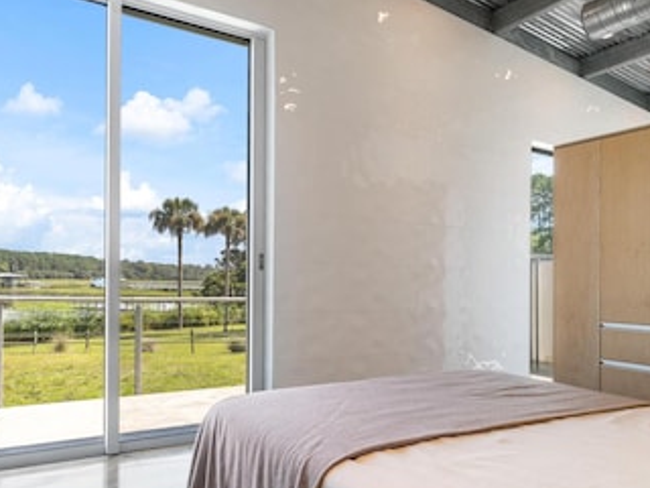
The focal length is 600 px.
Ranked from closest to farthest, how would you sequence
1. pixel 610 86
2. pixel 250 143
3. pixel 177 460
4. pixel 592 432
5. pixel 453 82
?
1. pixel 592 432
2. pixel 177 460
3. pixel 250 143
4. pixel 453 82
5. pixel 610 86

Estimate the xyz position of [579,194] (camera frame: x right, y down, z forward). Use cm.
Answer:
(164, -32, 370)

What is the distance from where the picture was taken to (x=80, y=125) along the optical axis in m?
3.77

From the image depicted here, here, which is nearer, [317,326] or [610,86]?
[317,326]

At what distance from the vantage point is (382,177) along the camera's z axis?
457 centimetres

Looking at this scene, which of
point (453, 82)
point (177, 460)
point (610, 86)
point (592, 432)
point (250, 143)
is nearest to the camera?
point (592, 432)

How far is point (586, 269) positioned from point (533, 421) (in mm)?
2032

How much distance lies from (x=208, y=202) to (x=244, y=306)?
0.74 meters

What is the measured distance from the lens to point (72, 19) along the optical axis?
382 cm

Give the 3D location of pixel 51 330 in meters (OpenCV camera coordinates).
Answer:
(-1.61, 0.52, 3.71)

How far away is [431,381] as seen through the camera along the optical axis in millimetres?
2599

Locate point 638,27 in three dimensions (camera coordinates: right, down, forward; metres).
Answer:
(2.79, -1.91, 5.15)

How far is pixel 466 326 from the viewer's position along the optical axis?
194 inches

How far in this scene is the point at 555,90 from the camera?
565 cm

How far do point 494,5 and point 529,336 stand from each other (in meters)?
2.95

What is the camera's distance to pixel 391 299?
4527 mm

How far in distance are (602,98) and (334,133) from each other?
3312 mm

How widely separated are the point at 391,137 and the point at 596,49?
2554 mm

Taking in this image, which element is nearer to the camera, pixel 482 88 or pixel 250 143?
pixel 250 143

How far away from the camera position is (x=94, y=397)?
3796 millimetres

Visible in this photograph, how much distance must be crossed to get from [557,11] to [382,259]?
267 cm

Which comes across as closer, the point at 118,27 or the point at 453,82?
the point at 118,27

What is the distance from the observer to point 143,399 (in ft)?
13.2
